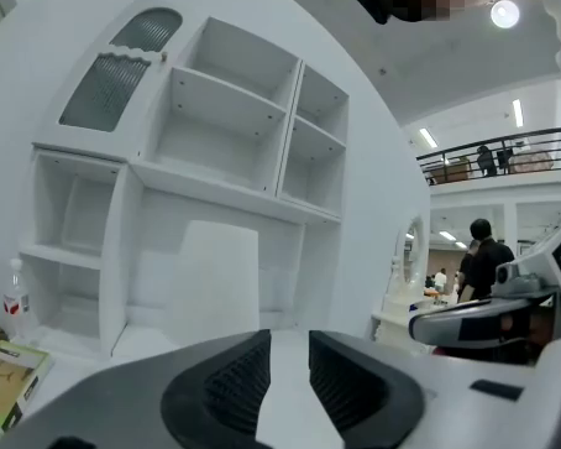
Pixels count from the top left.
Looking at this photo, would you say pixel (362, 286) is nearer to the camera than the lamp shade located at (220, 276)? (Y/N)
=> N
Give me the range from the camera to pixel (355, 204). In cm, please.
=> Approximately 108 centimeters.
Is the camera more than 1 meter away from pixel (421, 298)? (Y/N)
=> Y
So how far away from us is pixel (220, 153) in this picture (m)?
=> Around 0.73 meters.
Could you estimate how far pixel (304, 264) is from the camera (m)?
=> Around 0.84 meters.
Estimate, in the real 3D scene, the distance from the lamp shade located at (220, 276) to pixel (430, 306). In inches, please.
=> They're about 81 inches apart.
